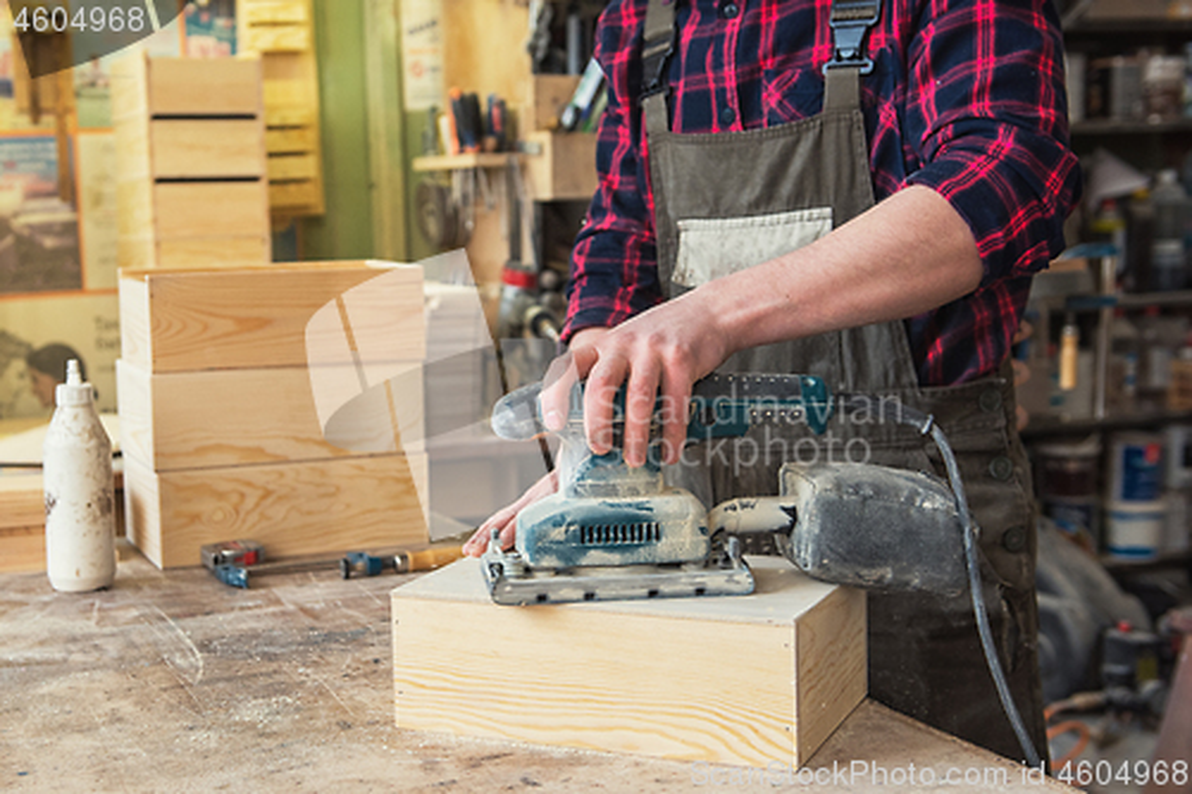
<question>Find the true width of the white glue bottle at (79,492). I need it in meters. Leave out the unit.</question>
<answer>0.067</answer>
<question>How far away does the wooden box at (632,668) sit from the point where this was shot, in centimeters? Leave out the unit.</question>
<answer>137.1</answer>
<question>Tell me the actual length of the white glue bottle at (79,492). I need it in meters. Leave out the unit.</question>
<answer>0.228</answer>
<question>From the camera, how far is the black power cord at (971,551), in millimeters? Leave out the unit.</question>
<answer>1396</answer>
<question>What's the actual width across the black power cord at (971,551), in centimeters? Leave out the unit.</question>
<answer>0.8</answer>
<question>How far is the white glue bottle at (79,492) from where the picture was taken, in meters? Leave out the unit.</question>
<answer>1.837</answer>
